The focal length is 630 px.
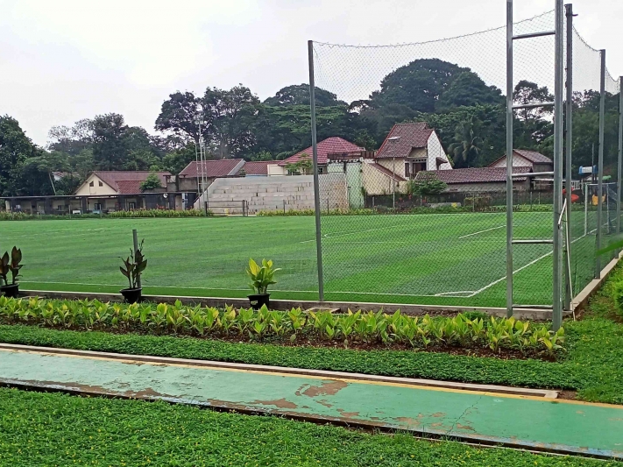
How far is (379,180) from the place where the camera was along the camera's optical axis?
8.40 metres

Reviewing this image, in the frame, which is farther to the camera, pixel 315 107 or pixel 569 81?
pixel 315 107

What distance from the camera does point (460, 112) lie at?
7638 mm

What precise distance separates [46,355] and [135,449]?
3.20m

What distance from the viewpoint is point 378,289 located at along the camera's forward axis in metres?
9.91

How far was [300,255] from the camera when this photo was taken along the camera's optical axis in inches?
593

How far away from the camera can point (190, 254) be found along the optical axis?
16456 millimetres

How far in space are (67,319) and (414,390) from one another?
5.06m

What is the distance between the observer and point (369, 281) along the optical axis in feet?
35.2

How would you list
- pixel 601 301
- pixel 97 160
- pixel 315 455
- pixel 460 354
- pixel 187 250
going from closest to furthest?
pixel 315 455 → pixel 460 354 → pixel 601 301 → pixel 187 250 → pixel 97 160

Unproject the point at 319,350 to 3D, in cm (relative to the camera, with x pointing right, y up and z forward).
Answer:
(8, -117, 630)

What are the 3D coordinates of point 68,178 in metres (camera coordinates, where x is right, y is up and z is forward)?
(-23.16, 5.27, 60.28)

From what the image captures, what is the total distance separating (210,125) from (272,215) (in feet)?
82.8

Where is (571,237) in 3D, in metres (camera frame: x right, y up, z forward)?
(3.14, -0.05, 7.56)

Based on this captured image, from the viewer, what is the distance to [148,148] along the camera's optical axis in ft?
259

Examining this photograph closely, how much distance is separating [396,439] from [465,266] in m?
8.53

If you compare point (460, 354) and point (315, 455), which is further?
point (460, 354)

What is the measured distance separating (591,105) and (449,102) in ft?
8.06

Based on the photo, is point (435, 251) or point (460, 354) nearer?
point (460, 354)

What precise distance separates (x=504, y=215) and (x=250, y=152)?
26.0 metres

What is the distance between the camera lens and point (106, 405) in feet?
16.3

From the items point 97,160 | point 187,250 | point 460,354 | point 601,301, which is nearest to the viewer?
point 460,354

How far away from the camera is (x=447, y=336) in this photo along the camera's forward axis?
20.3 feet
